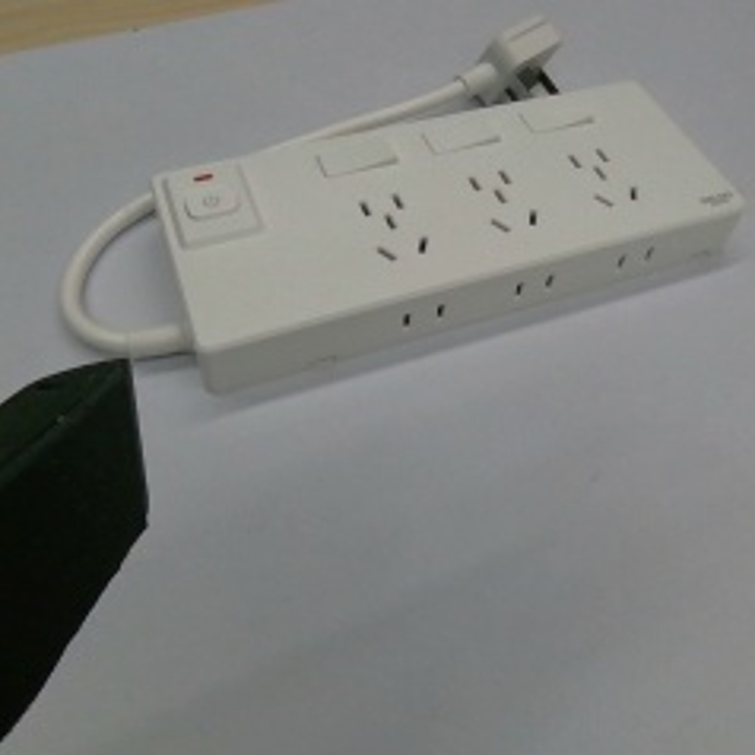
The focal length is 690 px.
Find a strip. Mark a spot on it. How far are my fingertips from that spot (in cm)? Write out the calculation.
Where the fingertips would meet: pixel (474, 426), depth ≈ 11.4 cm
Strip: pixel (455, 220), depth ≈ 25.1 cm
Ahead = object depth − fingertip depth = 25.1 − 11.4 = 13.7 cm
Right of the fingertips ≈ 0.5 cm
Down from the fingertips ≈ -6.6 cm
Distance = √(ahead² + right² + down²) = √(13.7² + 0.5² + (-6.6)²) = 15.2 cm
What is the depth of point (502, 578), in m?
0.21
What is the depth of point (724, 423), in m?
0.24
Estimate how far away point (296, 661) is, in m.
0.19
